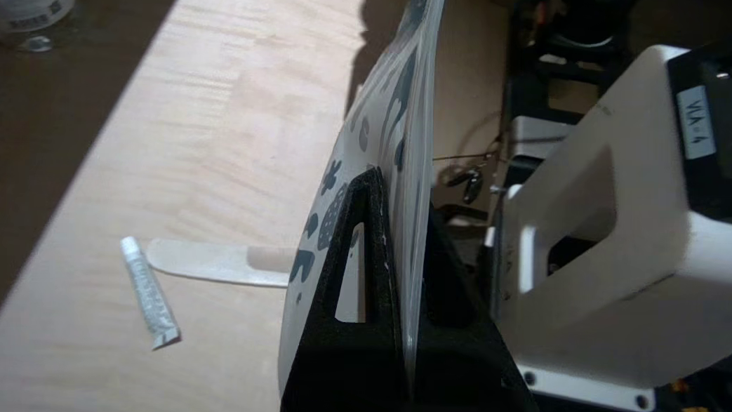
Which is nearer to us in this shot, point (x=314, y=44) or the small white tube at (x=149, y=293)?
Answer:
the small white tube at (x=149, y=293)
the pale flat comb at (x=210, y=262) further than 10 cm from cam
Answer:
yes
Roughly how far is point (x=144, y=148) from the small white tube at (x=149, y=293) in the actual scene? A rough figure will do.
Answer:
roughly 11 cm
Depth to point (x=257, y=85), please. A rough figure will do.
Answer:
roughly 36 cm
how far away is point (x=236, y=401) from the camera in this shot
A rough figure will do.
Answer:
roughly 26 cm
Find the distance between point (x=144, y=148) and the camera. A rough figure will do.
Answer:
roughly 32 cm
